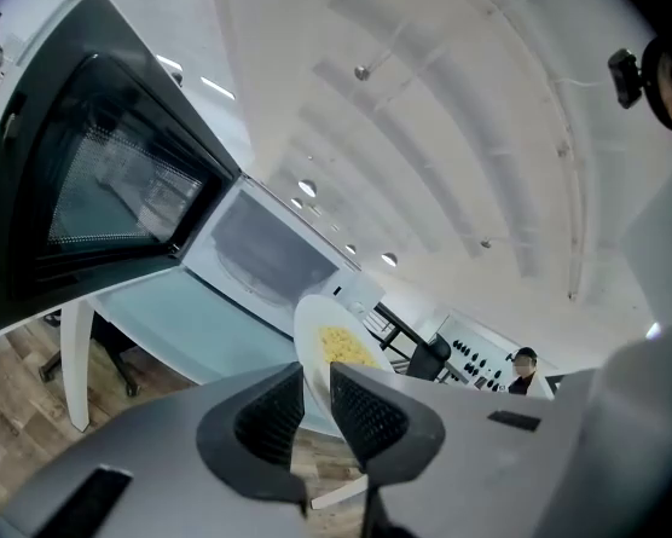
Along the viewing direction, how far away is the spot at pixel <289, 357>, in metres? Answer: Looks like 0.376 m.
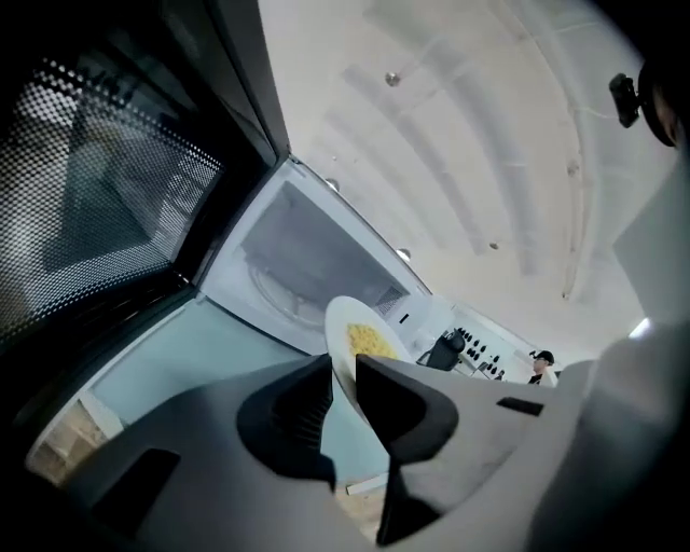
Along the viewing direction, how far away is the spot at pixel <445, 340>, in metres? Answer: Looks like 1.387 m.
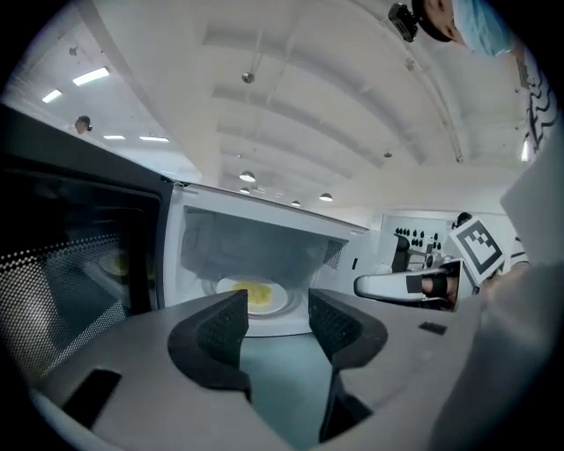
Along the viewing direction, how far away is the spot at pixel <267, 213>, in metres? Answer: Looks like 0.187 m.
